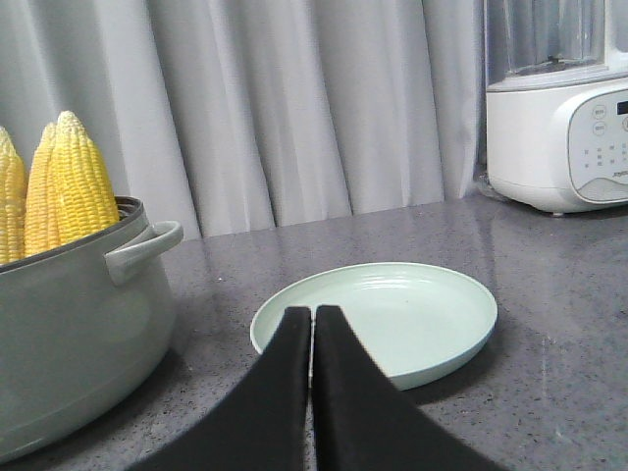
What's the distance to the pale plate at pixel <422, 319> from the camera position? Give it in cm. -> 41.5
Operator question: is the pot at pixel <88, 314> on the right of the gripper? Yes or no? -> no
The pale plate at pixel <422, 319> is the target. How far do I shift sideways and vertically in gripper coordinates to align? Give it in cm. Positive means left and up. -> [-9.5, -15.7]
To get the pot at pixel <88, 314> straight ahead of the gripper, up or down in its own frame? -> down
